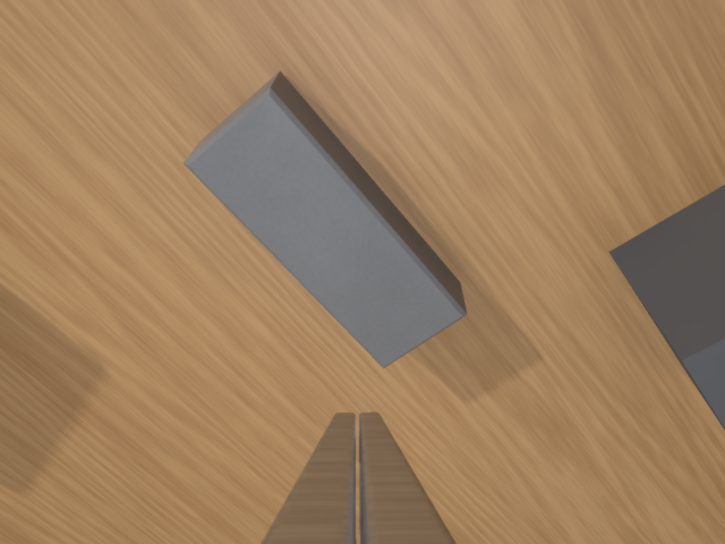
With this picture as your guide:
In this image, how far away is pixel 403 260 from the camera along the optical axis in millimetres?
172

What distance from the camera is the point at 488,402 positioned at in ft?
0.718

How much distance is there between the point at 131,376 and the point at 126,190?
64 mm

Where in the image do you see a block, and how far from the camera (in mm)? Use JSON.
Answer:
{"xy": [327, 222], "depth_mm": 168}

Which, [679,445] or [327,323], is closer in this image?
[327,323]

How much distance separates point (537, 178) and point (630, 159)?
25mm

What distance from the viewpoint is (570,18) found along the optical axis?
0.163 meters

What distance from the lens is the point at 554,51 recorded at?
16.7 cm

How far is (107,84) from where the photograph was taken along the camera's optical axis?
0.173m

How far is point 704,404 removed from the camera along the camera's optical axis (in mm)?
217

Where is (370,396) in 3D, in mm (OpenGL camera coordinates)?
(3, -40, -219)

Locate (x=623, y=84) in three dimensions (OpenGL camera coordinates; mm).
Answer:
(66, 47, -170)

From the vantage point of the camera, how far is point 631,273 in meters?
0.179

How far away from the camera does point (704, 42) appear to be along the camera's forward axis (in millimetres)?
165

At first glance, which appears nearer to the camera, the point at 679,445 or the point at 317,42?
the point at 317,42

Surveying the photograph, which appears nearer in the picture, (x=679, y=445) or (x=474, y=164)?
(x=474, y=164)

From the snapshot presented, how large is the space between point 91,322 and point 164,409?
0.126 ft

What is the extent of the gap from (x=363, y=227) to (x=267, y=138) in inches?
1.25
